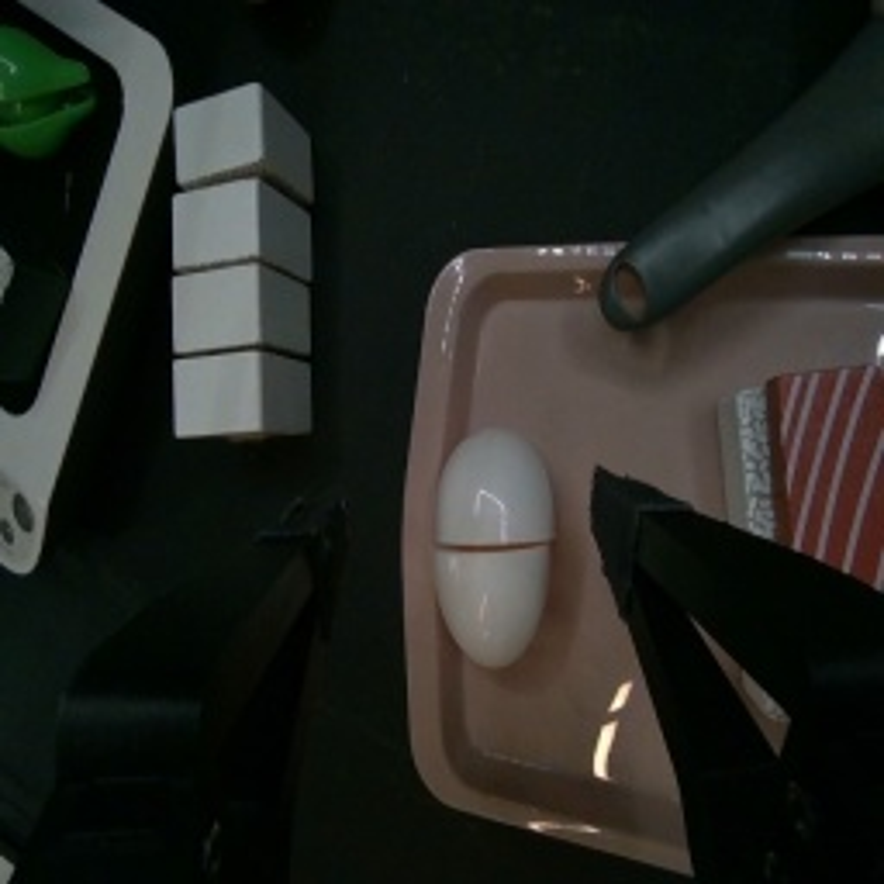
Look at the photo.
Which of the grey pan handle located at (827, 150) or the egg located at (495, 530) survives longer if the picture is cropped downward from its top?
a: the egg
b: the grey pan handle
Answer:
a
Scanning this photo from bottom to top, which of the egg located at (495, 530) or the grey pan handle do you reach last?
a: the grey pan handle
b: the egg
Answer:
a
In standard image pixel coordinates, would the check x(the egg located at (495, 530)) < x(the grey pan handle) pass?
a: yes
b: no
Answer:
a
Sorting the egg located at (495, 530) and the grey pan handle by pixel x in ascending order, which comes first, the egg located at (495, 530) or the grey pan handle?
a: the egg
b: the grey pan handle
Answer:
a
